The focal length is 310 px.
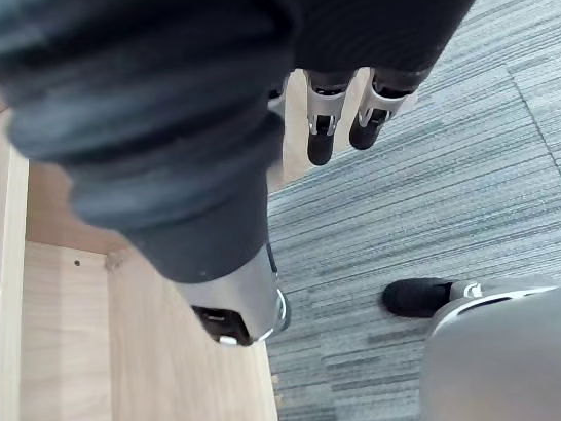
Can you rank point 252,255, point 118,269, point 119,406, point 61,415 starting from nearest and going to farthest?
point 252,255 → point 61,415 → point 119,406 → point 118,269

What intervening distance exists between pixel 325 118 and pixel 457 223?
1.640 ft

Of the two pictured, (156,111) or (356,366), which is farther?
(356,366)

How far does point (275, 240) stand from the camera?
0.702 metres

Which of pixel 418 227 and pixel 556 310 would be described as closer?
pixel 556 310

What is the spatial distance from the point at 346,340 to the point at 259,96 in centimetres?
59.6

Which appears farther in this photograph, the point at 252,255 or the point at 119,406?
the point at 119,406

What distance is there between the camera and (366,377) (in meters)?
0.552

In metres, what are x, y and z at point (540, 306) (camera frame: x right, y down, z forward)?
(0.126, 0.046, 0.147)

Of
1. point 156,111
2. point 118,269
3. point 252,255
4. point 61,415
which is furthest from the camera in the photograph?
point 118,269

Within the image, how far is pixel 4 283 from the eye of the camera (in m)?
0.251

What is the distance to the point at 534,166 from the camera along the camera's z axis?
543 mm

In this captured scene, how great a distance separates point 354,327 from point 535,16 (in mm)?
708

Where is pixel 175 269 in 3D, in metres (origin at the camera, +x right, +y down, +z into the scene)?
(-0.038, 0.021, 0.109)

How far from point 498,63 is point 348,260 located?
490 mm

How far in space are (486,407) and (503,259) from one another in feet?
1.608

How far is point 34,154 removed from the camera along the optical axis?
7.7 cm

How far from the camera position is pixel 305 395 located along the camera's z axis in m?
0.583

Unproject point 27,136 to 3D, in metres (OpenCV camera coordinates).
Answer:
(-0.060, -0.018, 0.073)

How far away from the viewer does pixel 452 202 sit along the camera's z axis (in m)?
0.579

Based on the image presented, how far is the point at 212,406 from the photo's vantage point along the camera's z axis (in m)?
0.579

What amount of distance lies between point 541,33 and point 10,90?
84.0cm

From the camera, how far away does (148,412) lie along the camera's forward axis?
0.618 m
